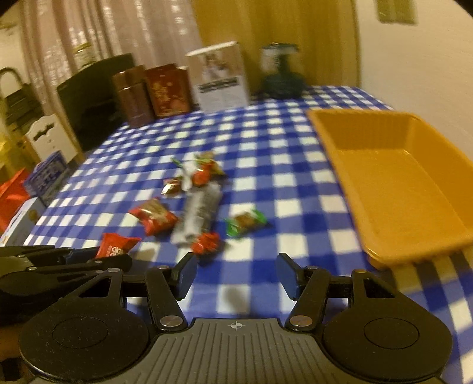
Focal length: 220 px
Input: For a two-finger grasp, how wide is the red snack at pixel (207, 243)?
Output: About 2.0 cm, judging by the image.
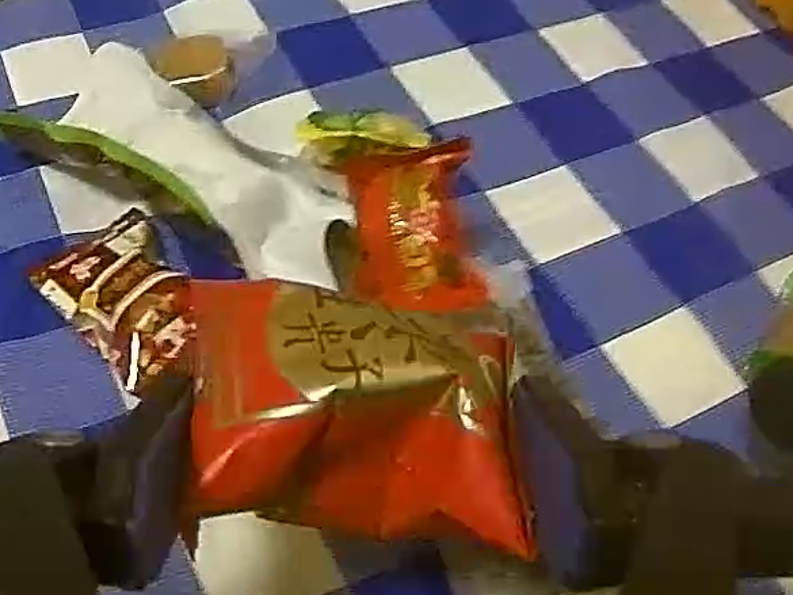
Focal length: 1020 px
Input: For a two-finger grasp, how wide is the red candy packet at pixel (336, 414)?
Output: About 4.3 cm, judging by the image.
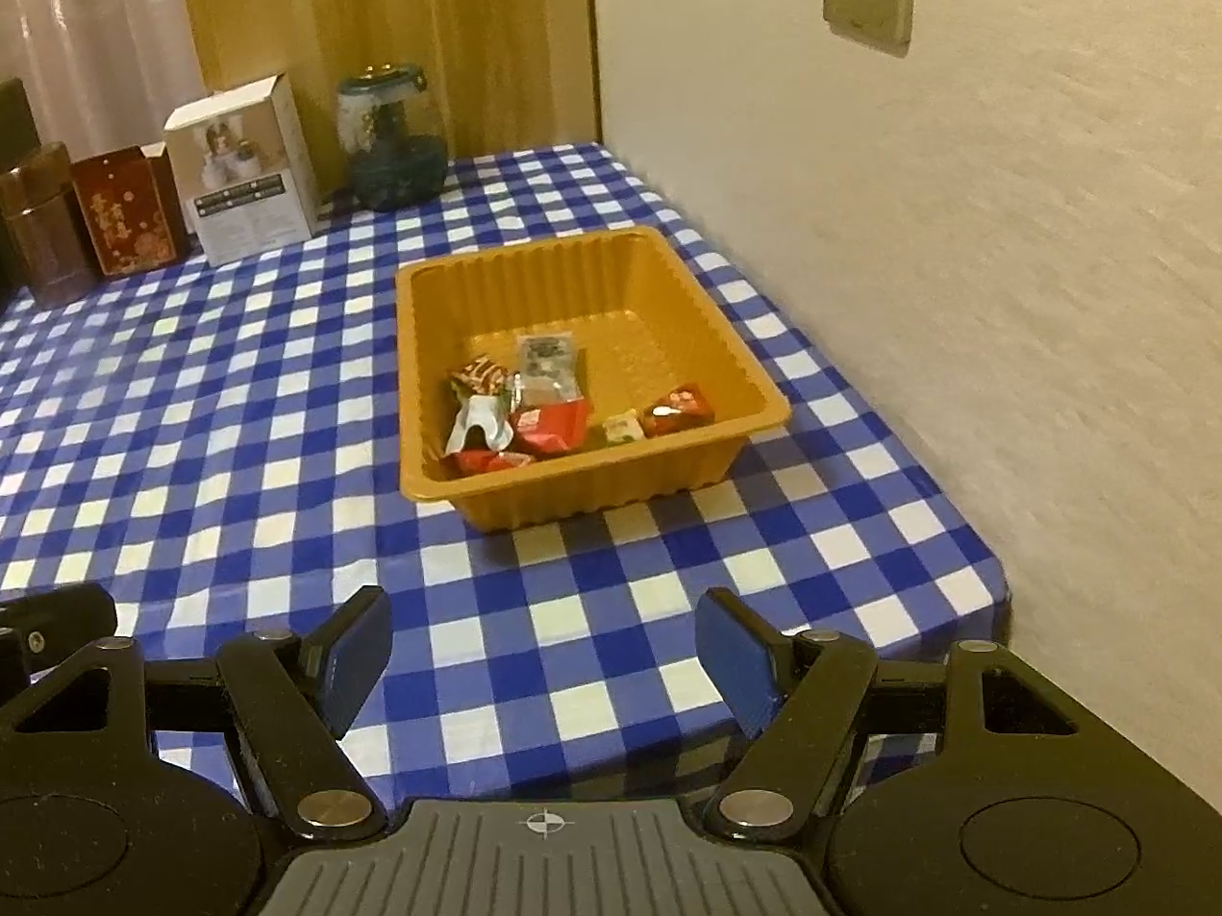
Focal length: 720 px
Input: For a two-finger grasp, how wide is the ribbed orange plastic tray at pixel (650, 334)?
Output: About 21.3 cm, judging by the image.
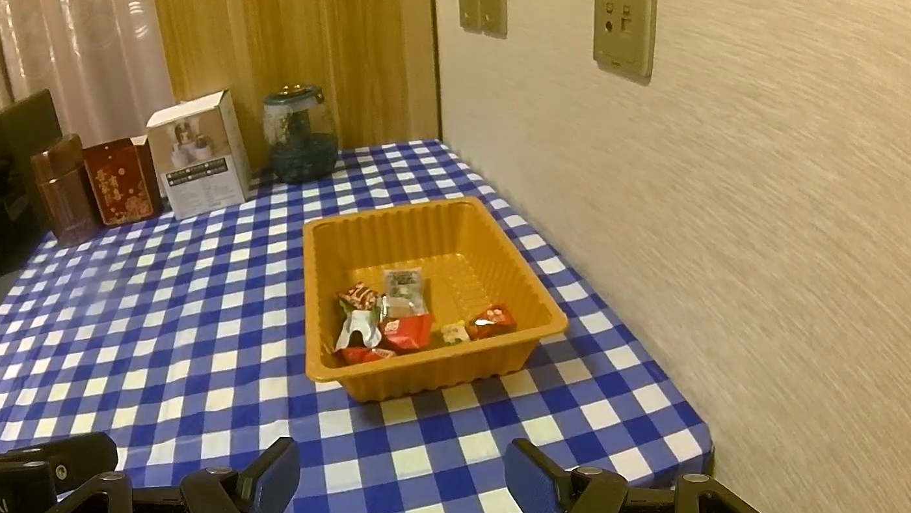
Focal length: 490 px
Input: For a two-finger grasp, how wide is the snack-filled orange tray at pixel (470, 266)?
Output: About 21.1 cm, judging by the image.
